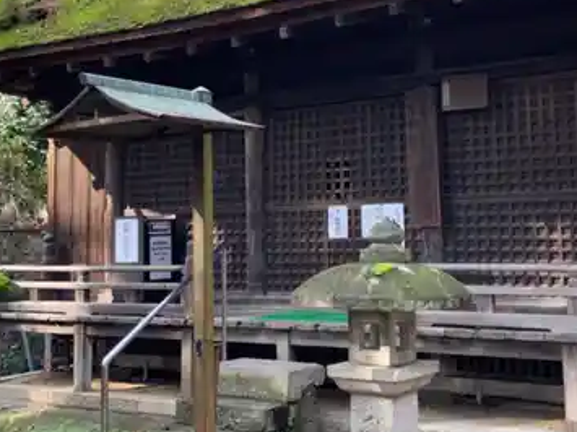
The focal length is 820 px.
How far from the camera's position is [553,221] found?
26.4ft

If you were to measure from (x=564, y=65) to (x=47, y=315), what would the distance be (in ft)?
20.0

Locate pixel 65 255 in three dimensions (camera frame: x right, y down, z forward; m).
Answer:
(-3.05, 0.53, 11.70)

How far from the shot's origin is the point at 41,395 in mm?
9283

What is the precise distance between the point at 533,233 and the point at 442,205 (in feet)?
3.28

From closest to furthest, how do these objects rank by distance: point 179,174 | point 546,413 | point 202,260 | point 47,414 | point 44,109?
point 202,260
point 546,413
point 47,414
point 179,174
point 44,109

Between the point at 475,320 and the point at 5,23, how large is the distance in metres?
7.93

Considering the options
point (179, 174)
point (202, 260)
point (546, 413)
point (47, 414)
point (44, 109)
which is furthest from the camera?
point (44, 109)

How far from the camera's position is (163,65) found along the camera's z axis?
10.5 metres

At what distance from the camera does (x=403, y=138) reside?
8876 millimetres

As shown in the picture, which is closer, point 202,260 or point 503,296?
point 202,260

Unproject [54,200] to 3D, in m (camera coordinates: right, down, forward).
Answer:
(-3.29, -0.24, 11.91)

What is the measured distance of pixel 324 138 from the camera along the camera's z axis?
945cm

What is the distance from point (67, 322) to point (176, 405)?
2048mm

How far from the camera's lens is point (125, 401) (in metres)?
8.65

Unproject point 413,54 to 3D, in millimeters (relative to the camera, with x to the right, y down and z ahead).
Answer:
(1356, -1751, 8739)

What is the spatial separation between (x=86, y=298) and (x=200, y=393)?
544 centimetres

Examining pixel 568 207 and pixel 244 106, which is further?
pixel 244 106

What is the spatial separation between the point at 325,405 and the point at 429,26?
400 centimetres

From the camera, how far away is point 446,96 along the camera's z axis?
847cm

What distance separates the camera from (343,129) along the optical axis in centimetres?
930

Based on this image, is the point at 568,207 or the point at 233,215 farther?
the point at 233,215

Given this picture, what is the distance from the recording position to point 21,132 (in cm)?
1467
